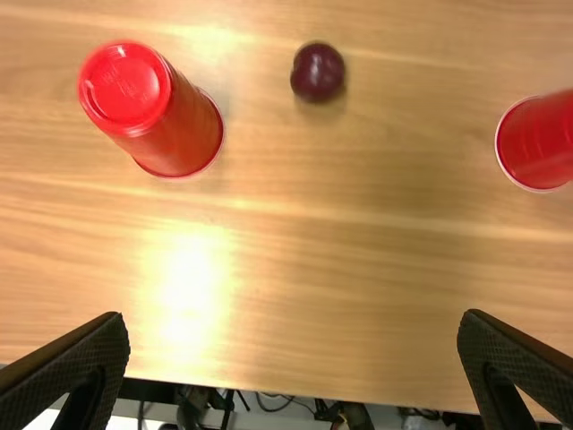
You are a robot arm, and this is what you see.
Measured from the camera, the closer of the surface at [112, 110] and the small dark purple ball seen at [318, 73] is the surface at [112, 110].
Measured from the camera, the closer of the surface at [320, 193] and the surface at [121, 373] is the surface at [121, 373].
From the lens, the surface at [555, 13] is about 35.5 centimeters away.
The surface at [65, 243] sits 33.2 centimeters from the camera.
In camera coordinates, the surface at [320, 163] has a depth of 34.2 centimeters.
The surface at [269, 145] appears at a camera distance of 34.1 centimeters.
